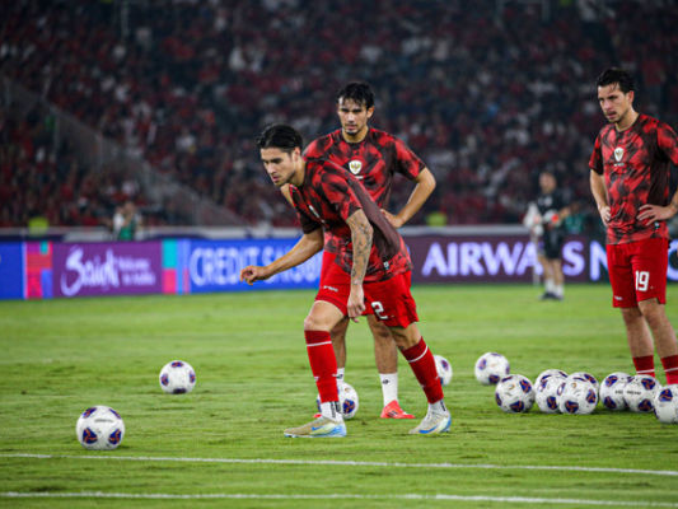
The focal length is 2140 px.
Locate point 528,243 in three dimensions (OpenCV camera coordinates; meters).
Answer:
(5.08, -0.29, 57.35)

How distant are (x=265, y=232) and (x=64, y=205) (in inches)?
220

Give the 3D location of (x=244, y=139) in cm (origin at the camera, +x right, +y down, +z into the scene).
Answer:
(-307, -375, 6977)

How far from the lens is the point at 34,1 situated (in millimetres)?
68925

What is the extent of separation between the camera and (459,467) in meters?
13.0

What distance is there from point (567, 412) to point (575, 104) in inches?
2161

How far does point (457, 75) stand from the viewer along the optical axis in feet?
242

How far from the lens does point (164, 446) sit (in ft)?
49.1

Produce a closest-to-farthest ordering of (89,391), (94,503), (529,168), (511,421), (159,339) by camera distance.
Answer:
(94,503) < (511,421) < (89,391) < (159,339) < (529,168)

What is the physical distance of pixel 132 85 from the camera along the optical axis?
69722 mm

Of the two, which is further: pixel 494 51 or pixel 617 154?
pixel 494 51

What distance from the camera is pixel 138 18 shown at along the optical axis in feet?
242

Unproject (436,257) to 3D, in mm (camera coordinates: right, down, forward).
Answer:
(2676, 87, 58456)

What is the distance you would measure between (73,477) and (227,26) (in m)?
63.3

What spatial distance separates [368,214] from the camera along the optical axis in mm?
15187

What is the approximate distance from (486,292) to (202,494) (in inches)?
1652

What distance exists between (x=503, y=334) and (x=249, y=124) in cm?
3891

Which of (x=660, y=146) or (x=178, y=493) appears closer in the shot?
(x=178, y=493)

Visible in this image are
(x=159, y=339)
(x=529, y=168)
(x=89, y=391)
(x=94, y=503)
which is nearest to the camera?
(x=94, y=503)

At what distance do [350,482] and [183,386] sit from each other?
9056 millimetres

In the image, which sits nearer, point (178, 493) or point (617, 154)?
point (178, 493)

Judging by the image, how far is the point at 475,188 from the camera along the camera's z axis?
68104mm

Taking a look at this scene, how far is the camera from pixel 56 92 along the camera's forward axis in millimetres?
65920
